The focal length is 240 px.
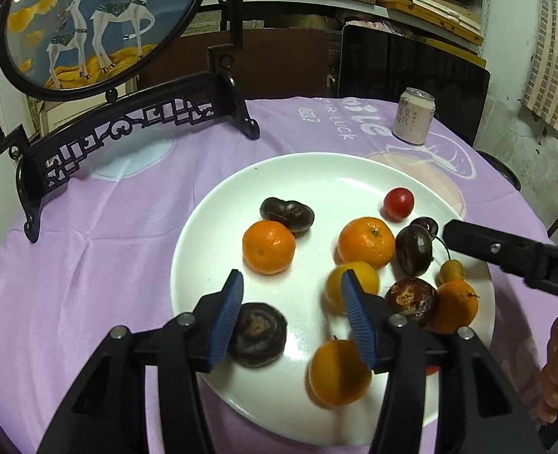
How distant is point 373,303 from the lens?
0.090 metres

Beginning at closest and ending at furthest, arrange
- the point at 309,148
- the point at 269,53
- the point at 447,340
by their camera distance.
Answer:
1. the point at 447,340
2. the point at 309,148
3. the point at 269,53

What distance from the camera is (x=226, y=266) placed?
0.179 metres

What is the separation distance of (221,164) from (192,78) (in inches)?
5.77

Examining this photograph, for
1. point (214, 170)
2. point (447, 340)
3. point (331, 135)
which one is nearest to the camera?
point (447, 340)

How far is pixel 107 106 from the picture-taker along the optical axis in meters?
0.228

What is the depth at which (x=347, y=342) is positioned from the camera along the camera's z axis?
118mm

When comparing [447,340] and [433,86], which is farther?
[433,86]

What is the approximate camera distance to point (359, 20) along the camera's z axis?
73.9 cm

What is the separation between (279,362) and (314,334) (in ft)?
0.102

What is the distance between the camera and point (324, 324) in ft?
0.510

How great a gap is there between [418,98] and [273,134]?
245 mm

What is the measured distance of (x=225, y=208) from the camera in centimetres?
19.7

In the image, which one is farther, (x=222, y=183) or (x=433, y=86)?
(x=433, y=86)

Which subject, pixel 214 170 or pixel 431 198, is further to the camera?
pixel 214 170

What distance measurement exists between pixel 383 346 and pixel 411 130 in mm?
378

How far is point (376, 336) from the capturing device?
0.235ft

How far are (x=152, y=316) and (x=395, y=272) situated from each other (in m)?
0.197

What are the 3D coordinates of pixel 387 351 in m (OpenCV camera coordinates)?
(0.035, 0.041, 0.065)

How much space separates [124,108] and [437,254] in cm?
41.2

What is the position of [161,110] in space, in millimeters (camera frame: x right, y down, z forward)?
(-175, -167, 289)

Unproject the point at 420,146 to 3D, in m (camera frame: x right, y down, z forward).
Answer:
(0.244, -0.138, 0.344)

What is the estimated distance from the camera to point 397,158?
30.8 centimetres
